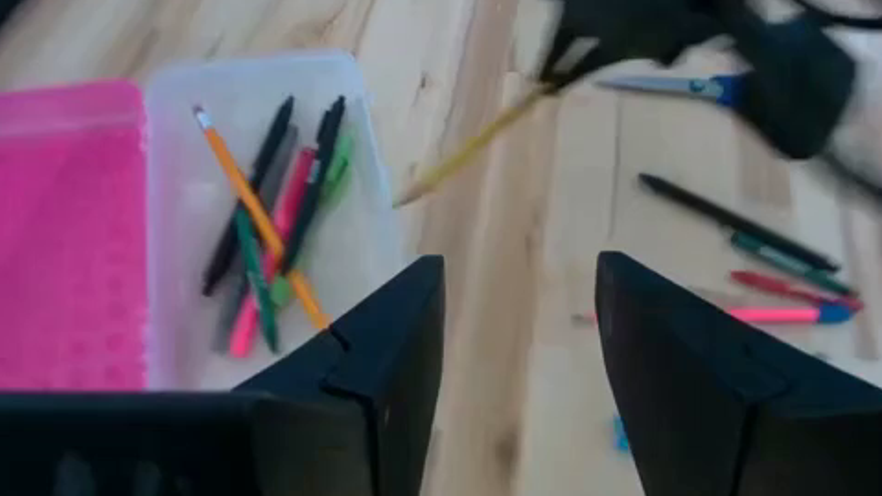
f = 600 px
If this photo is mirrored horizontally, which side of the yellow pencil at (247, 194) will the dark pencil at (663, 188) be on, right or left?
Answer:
left
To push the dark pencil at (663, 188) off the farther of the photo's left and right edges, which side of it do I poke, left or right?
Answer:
right
